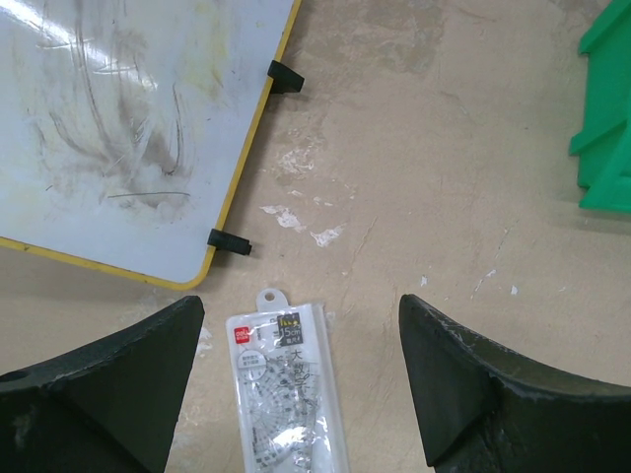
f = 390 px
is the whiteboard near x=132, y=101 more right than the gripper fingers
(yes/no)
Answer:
No
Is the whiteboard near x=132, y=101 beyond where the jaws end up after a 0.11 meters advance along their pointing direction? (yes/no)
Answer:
Yes
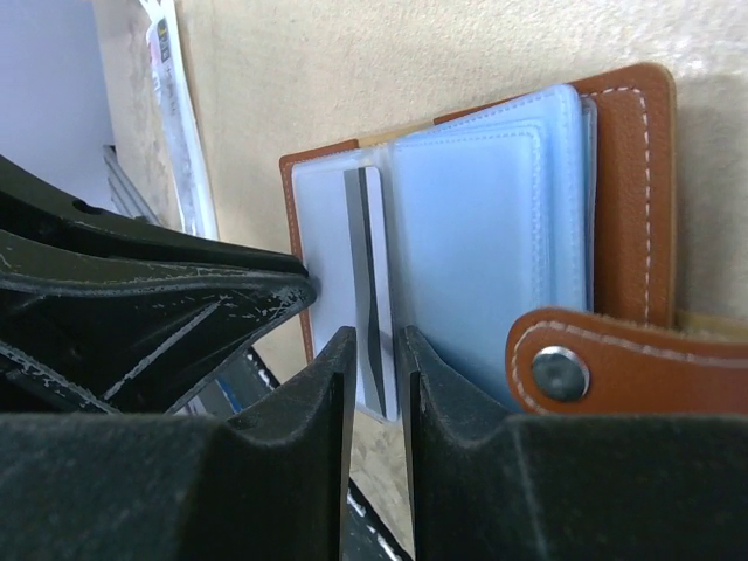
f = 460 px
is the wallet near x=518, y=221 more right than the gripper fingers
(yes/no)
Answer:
Yes
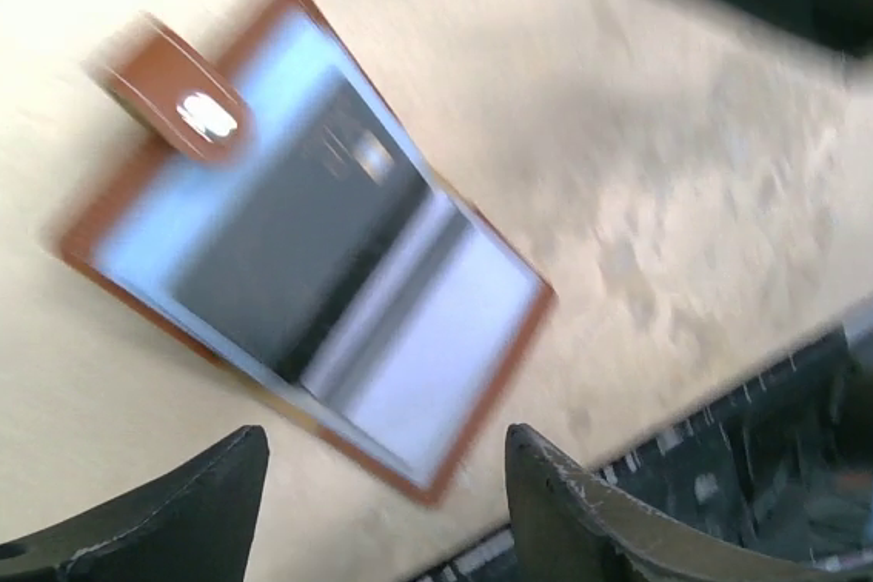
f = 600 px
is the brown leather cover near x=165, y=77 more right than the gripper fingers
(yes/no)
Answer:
No
